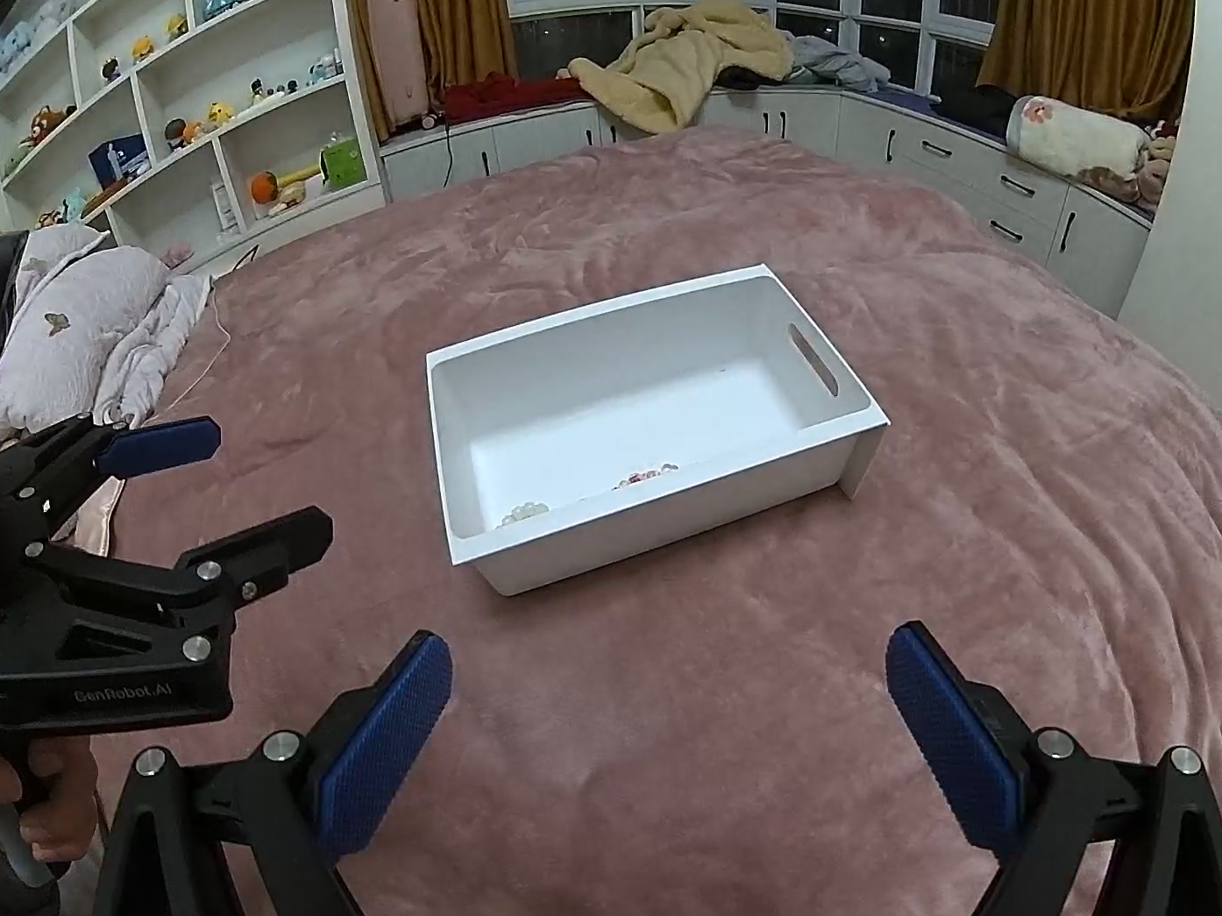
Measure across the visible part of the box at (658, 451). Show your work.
Actual size: about 19.1 cm
Edge pixels: (613, 298), (684, 538)
Apparent size = sqrt((684 - 613)^2 + (538 - 298)^2) = 250 px
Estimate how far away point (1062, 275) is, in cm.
126.1
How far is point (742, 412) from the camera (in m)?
0.47
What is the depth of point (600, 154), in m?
1.06
